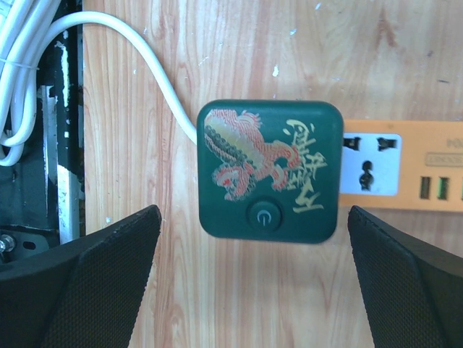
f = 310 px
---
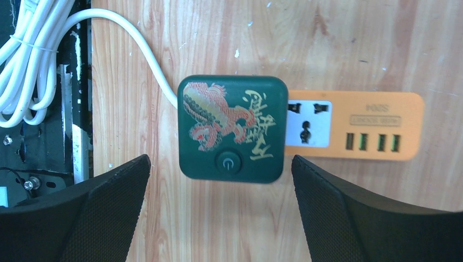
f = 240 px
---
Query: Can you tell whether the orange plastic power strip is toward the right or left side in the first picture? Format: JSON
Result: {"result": "right"}
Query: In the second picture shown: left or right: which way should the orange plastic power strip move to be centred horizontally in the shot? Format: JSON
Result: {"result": "left"}
